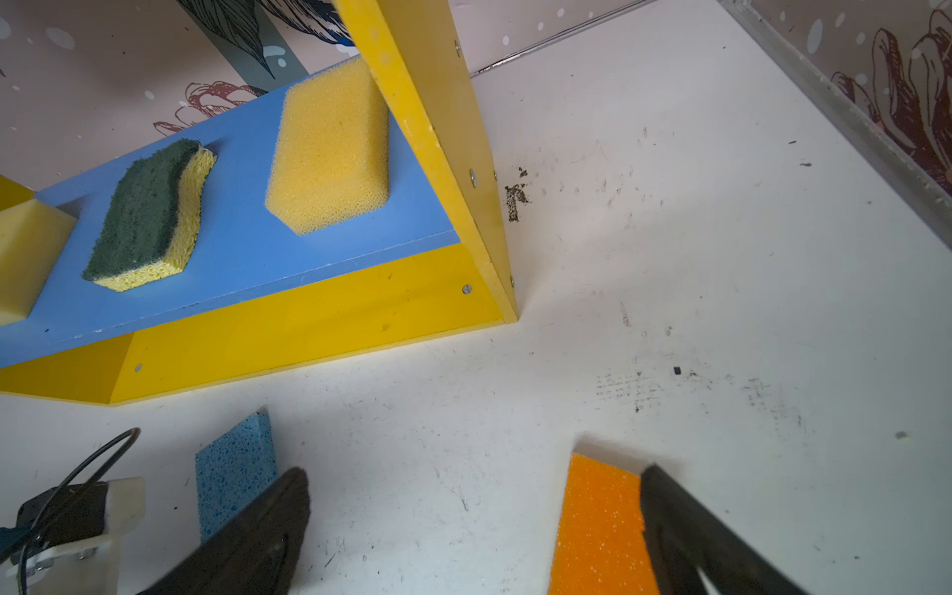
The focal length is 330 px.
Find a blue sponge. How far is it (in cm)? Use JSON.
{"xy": [236, 467], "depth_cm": 31.5}
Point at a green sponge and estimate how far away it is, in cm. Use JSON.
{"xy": [144, 246], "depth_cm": 22.8}
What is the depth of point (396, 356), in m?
0.329
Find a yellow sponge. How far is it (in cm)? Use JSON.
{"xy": [328, 168], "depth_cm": 19.4}
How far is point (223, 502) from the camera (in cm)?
30.5
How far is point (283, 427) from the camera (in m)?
0.334
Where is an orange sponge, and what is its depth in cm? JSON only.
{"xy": [600, 561], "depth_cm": 20.9}
